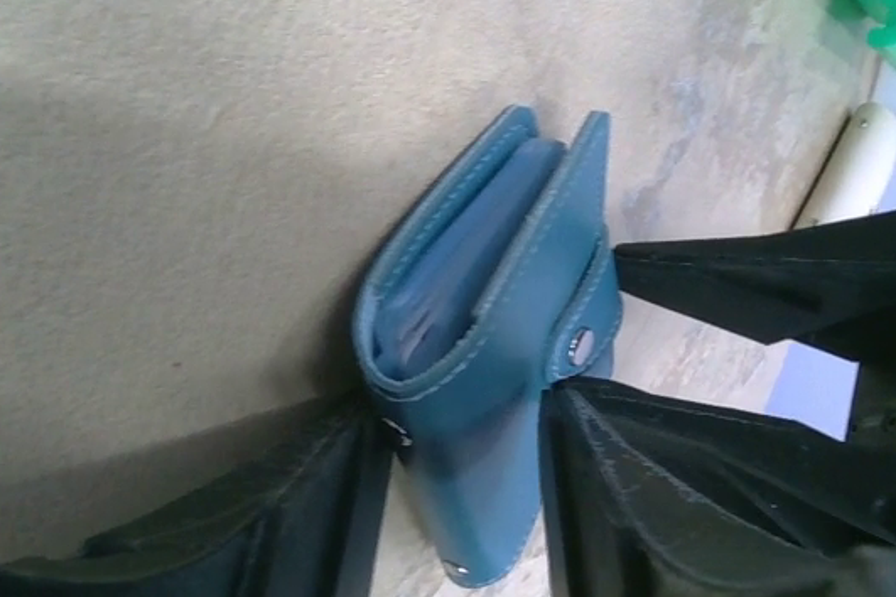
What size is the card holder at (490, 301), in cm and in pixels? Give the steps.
Physical size ≈ 8.8 cm
Edges: (408, 485), (590, 114)
Apparent size = sqrt((590 - 408)^2 + (485 - 114)^2) = 413 px
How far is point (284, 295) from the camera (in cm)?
12.4
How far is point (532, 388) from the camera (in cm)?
16.0
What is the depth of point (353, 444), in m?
0.115
